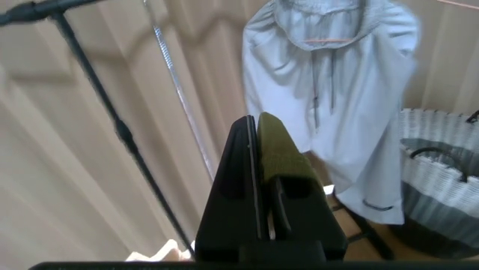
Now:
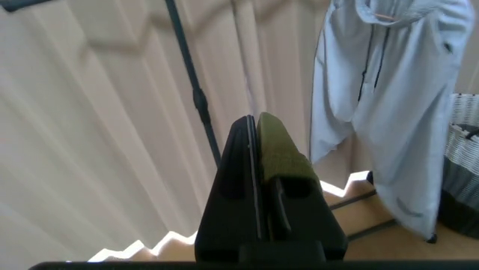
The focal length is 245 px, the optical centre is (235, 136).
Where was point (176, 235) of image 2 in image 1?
[139, 255]
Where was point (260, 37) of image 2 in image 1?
[193, 63]
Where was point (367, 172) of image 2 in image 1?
[332, 186]
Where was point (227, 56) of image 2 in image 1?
[162, 83]
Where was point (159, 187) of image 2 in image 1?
[113, 211]
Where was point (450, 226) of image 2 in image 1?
[406, 243]
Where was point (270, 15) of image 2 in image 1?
[200, 41]
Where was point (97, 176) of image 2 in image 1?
[44, 203]
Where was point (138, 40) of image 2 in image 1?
[67, 71]
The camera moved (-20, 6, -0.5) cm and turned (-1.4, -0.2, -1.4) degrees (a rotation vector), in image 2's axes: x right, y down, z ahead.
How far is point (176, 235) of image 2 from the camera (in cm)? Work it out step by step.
Same point in image 1: (139, 255)
Lens distortion: small
Corrected for the turn = (139, 255) rotated by (1.4, 0.2, 1.4) degrees = (138, 245)
Disparity in x = 138 - 176 = -38 px
Pixels from centre = 138 - 235 = -97 px
Depth = (focal length * move right - pixels from centre * move ahead) / disparity = (245 * (-20) - (-97) * (-0.5)) / (-38) = (-4900 - 48.5) / (-38) = -4948.5 / (-38) = 130.2 cm
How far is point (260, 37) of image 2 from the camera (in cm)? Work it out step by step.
Same point in image 1: (193, 63)
Lens distortion: small
Corrected for the turn = (193, 63) rotated by (1.4, 0.2, 1.4) degrees = (195, 55)
Disparity in x = 195 - 260 = -65 px
Pixels from centre = 195 - 235 = -40 px
Depth = (focal length * move right - pixels from centre * move ahead) / disparity = (245 * (-20) - (-40) * (-0.5)) / (-65) = (-4900 - 20) / (-65) = -4920 / (-65) = 75.7 cm
